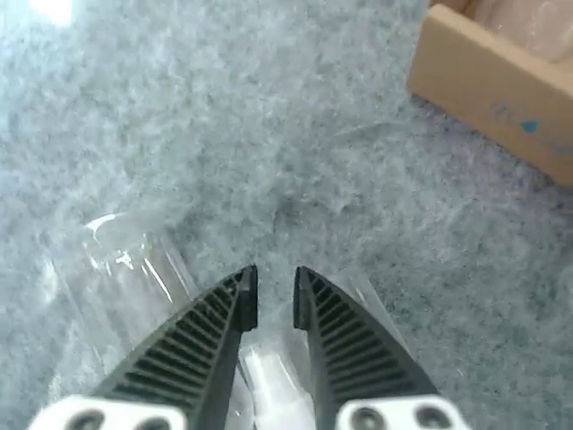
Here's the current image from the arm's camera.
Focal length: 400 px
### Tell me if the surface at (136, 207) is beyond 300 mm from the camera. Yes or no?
No.

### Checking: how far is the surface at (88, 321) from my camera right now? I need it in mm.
174 mm.

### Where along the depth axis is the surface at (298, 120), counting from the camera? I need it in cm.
17.8 cm.

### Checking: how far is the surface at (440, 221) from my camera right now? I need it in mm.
162 mm.

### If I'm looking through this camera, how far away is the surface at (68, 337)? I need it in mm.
173 mm.

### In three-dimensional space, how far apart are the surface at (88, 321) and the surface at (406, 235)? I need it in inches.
5.5 in.

